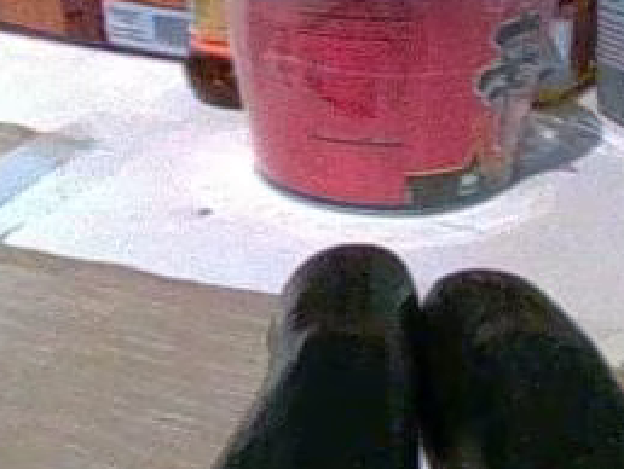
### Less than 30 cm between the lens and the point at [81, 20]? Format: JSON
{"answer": false}

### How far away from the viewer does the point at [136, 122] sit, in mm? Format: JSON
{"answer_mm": 428}

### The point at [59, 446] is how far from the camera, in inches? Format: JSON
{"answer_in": 8.9}

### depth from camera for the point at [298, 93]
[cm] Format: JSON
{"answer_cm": 32.4}

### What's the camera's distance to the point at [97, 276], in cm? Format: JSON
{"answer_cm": 29.8}

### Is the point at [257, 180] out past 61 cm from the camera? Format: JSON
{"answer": false}

